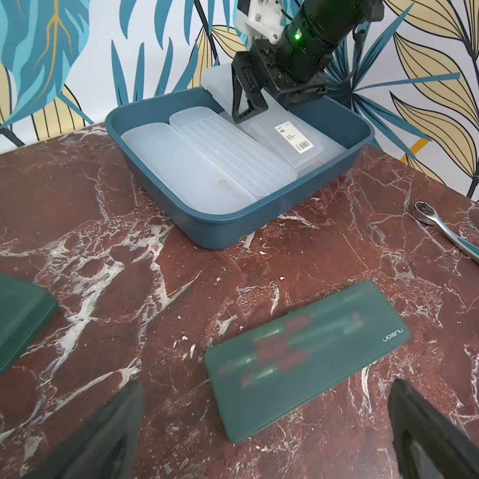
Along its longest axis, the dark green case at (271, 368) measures 0.194 m.
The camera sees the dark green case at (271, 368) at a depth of 0.234 m.
